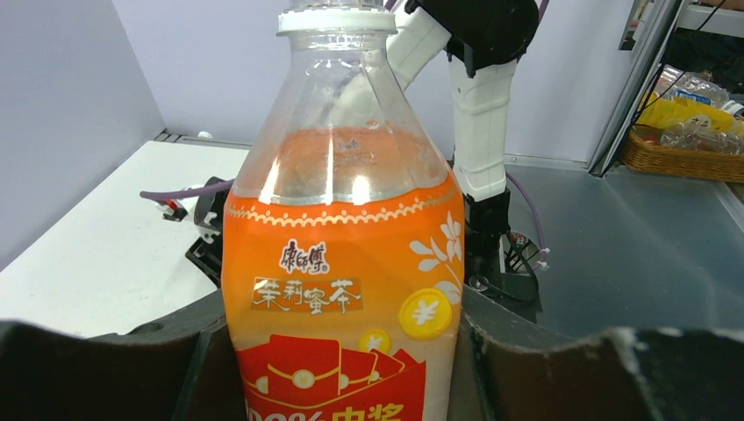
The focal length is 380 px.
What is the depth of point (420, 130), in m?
0.097
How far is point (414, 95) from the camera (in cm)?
79.6
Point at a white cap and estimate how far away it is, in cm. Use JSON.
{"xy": [329, 17], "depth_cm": 8.6}
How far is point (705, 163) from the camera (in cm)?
74.0
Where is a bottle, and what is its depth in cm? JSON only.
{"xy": [345, 267], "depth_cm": 7.8}
